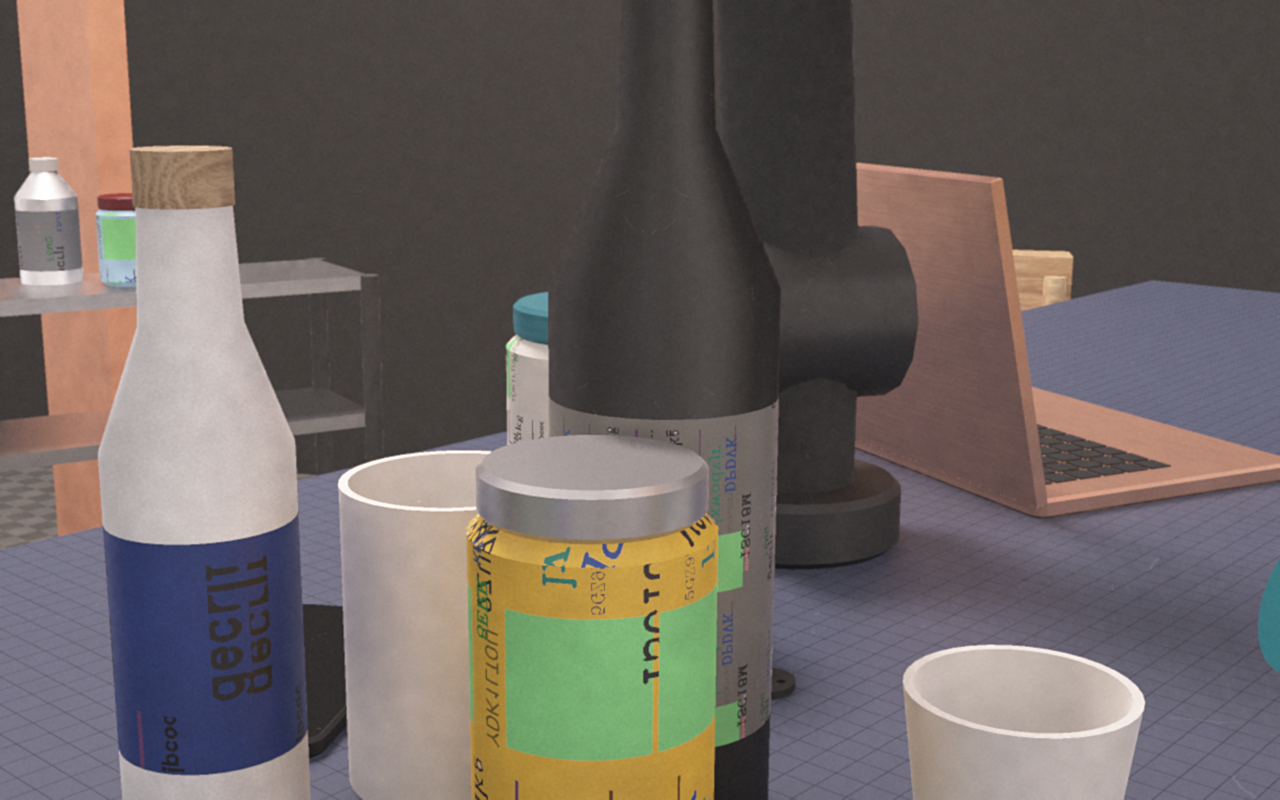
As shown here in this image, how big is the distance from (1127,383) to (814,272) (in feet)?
1.910

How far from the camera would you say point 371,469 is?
0.571m

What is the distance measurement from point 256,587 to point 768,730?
0.179 m

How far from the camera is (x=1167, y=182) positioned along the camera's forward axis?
3485mm

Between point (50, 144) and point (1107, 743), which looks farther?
point (50, 144)

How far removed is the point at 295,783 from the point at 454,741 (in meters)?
0.056

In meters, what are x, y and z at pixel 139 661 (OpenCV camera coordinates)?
(-0.154, 0.081, 0.476)

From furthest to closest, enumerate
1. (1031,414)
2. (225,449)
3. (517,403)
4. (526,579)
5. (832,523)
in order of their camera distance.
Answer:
(1031,414) > (832,523) > (517,403) > (225,449) > (526,579)

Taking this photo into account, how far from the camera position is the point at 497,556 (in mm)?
421

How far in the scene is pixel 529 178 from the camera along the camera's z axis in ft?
12.546

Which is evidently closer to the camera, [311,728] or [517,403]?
[311,728]

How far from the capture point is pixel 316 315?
1957mm

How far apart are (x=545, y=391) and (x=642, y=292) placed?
0.203 metres

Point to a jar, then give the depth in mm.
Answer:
(592,622), 414 mm

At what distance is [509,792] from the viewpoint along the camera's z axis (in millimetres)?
433

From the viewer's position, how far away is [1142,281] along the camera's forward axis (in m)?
3.541

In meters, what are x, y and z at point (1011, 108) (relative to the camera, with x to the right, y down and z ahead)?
(0.848, -0.665, 3.529)

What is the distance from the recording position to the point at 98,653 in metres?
0.686
